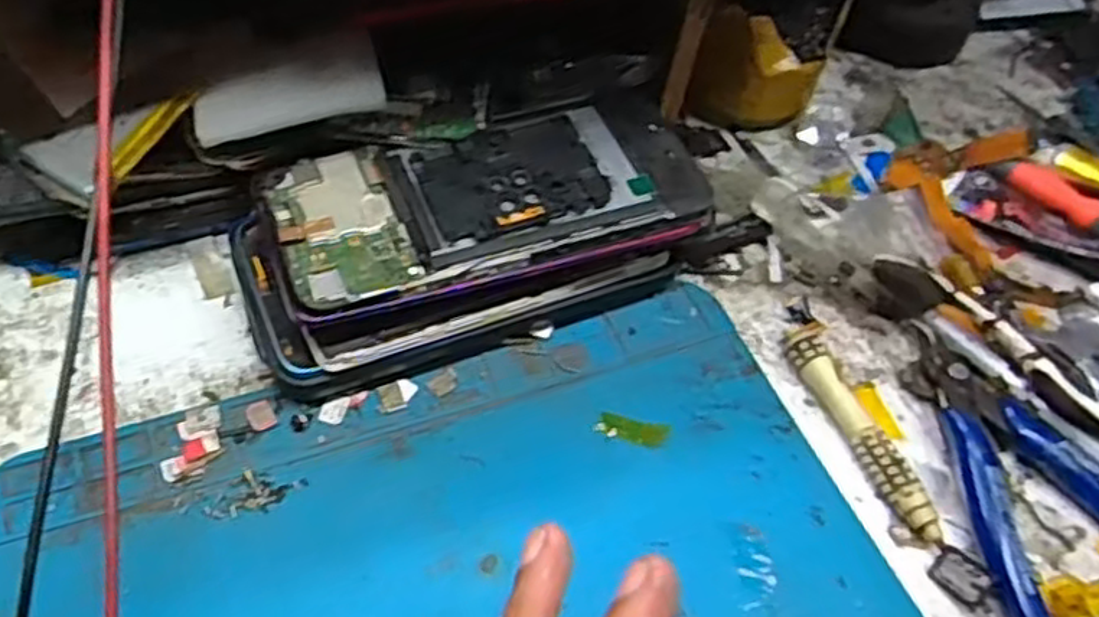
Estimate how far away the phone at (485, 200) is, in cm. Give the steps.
Edge pixels: (275, 255), (685, 147)
Physical span across the view ≈ 15.8 cm
Span in pixels = √((685 − 275)² + (255 − 147)²) = 424 px
Focal length ≈ 890 px
Depth = focal length × physical span ÷ span in pixels = 890 × 15.8 ÷ 424 = 33.2 cm
